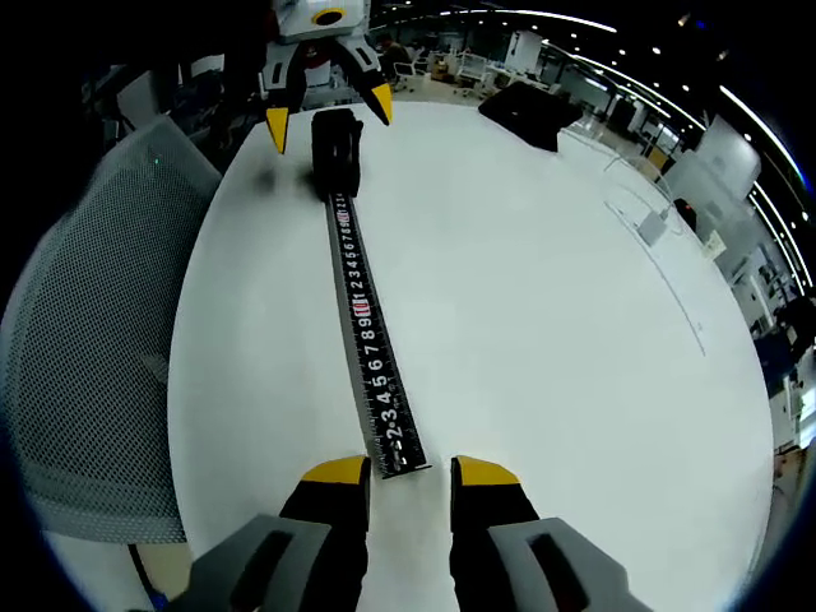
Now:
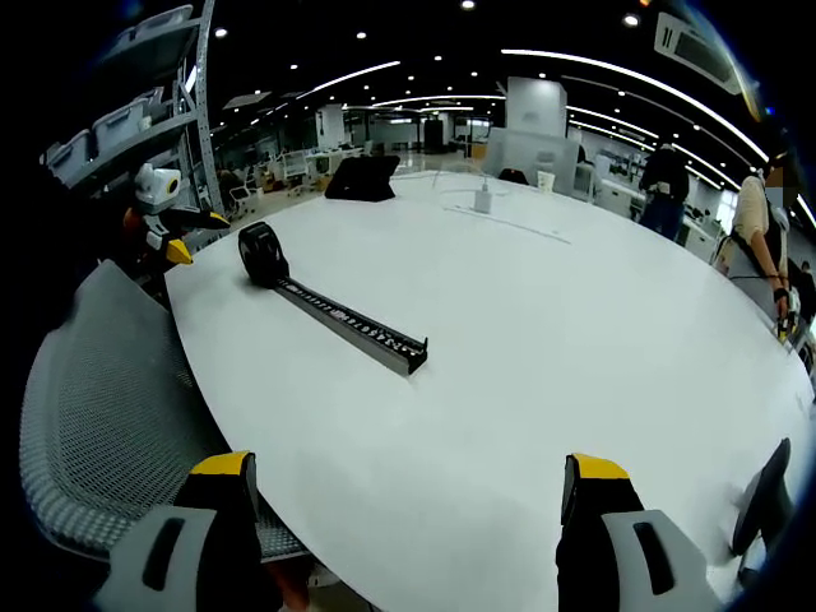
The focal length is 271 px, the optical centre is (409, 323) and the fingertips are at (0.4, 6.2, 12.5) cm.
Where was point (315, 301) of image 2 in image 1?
[351, 252]
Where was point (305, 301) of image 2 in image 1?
[340, 245]
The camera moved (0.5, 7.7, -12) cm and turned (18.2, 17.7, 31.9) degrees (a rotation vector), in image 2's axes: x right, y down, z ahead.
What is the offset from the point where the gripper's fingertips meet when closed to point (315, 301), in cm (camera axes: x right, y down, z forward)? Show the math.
Match in image 1: (351, 252)
Lens distortion: small
Without the rotation = (351, 252) rotated by (-18.2, -17.7, -31.9) degrees = (250, 404)
Parallax in y = 404 - 301 = 103 px
Pixels from centre = 404 - 323 = 81 px
Depth = (focal length * move down - pixels from centre * move ahead) / parallax = (271 * 7.7 - 81 * (-12)) / 103 = (2086.7 - (-972)) / 103 = 3058.7 / 103 = 29.7 cm
Right of the camera ≈ -10.8 cm
Down from the camera ≈ -2.6 cm
From the fingertips = (right, down, depth) - fingertips = (-10.8, -2.6, 29.7) - (0.4, 6.2, 12.5) = (-11.2, -8.8, 17.2) cm
If I closed now, would that point be between the fingertips? no
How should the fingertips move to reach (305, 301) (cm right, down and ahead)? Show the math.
Match in image 1: (340, 245)
Lens distortion: small
Without the rotation = (340, 245) rotated by (-18.2, -17.7, -31.9) degrees = (234, 404)
Parallax in y = 404 - 301 = 103 px
Pixels from centre = 404 - 323 = 81 px
Depth = (focal length * move down - pixels from centre * move ahead) / parallax = (271 * 7.7 - 81 * (-12)) / 103 = (2086.7 - (-972)) / 103 = 3058.7 / 103 = 29.7 cm
Right of the camera ≈ -12.1 cm
Down from the camera ≈ -2.6 cm
From the fingertips = (right, down, depth) - fingertips = (-12.1, -2.6, 29.7) - (0.4, 6.2, 12.5) = (-12.5, -8.8, 17.2) cm
If I closed now, would that point be between the fingertips? no
